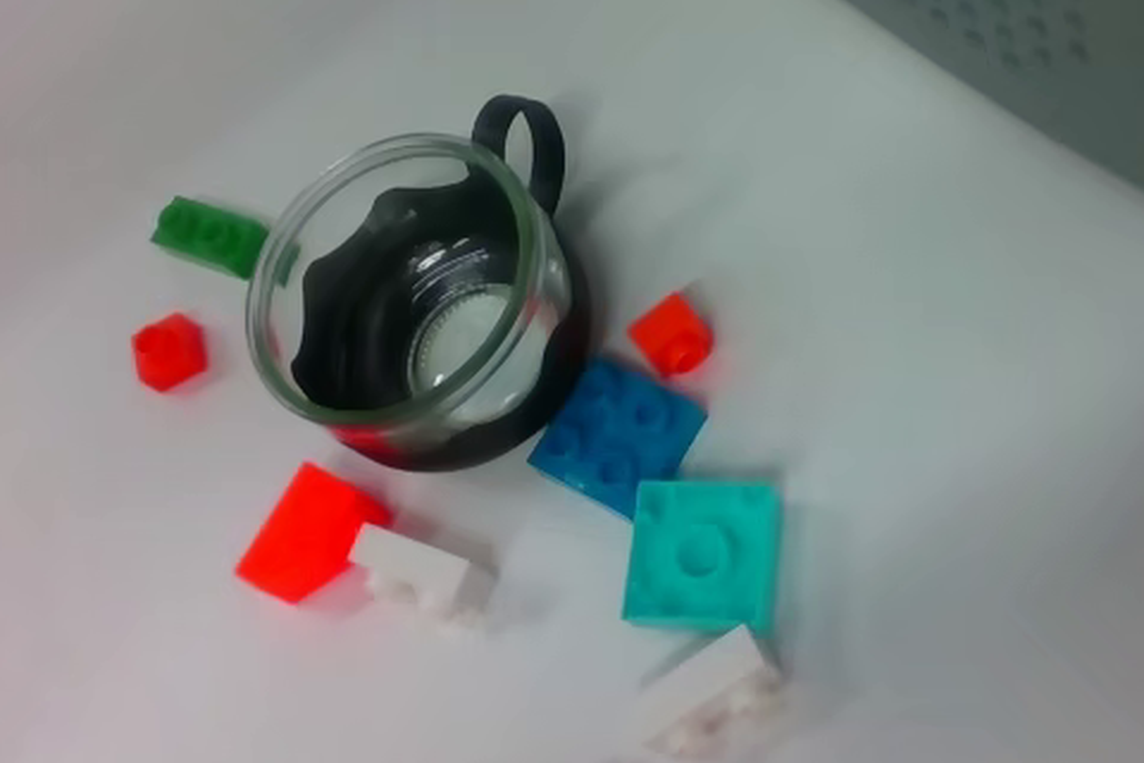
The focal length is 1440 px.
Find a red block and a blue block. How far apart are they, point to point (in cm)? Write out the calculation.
Red block: at (301, 549), depth ~ 35.0 cm
Blue block: at (623, 430), depth ~ 34.0 cm
Offset across the image ~ 8.3 cm
Depth offset = 35.0 - 34.0 = 1.0 cm
Distance = sqrt(offset across the image**2 + depth offset**2) = sqrt(8.3**2 + 1.0**2) = 8.4 cm
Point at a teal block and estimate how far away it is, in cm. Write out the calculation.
Pixel: (704, 566)
Edges: (696, 630), (709, 483)
Apparent size = sqrt((709 - 696)**2 + (630 - 483)**2) = 148 px
Actual size ~ 3.2 cm
Depth = focal length * actual size / apparent size = 1440 * 3.2 / 148 = 31.1 cm
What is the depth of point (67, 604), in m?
0.382
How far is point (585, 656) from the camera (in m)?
0.328
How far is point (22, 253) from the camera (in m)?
0.445
